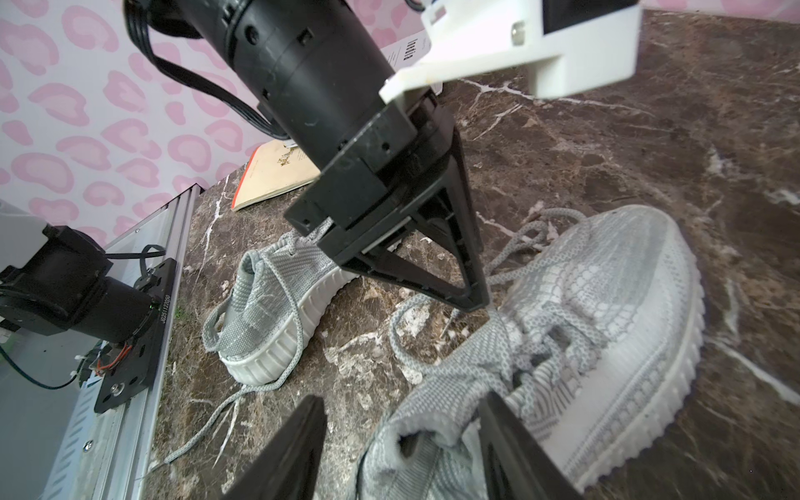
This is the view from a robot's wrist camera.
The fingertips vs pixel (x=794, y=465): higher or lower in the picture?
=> higher
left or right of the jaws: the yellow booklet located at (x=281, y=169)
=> left
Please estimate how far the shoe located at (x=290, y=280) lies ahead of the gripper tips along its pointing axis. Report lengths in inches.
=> 5.5 in
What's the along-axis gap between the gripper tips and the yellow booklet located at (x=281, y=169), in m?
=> 0.397 m
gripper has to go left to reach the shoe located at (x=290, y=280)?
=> yes
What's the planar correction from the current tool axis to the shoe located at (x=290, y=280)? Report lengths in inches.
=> 3.6 in left, 1.5 in down
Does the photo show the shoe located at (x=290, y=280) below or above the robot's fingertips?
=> above
